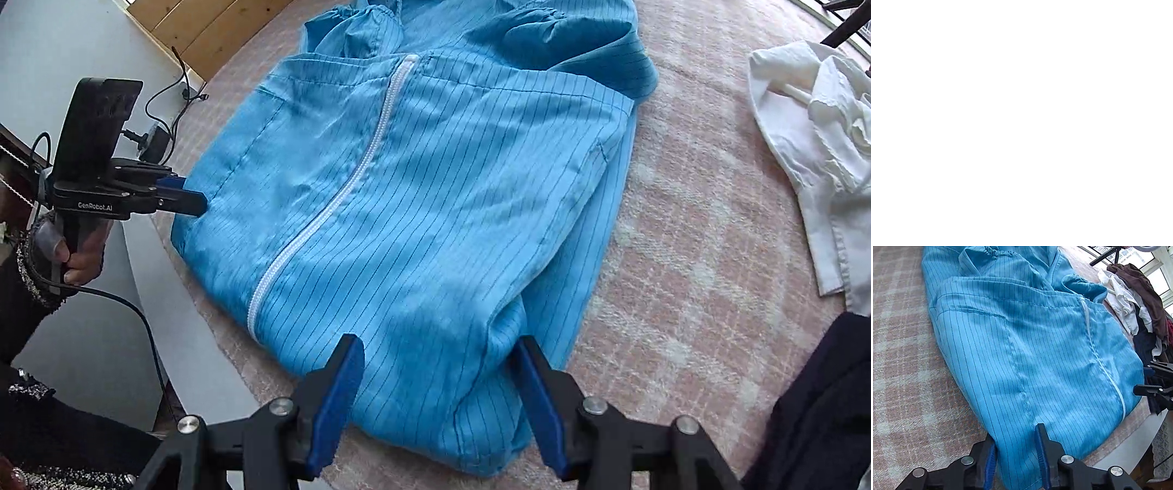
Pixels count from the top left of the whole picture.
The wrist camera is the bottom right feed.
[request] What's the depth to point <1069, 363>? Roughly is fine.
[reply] 16 cm.
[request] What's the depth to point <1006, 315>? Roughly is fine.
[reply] 14 cm.
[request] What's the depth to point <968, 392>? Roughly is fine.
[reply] 10 cm.
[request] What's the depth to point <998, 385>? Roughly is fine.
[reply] 10 cm.
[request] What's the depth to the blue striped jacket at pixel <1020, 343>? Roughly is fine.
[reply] 14 cm.
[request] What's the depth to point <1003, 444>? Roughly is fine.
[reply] 9 cm.
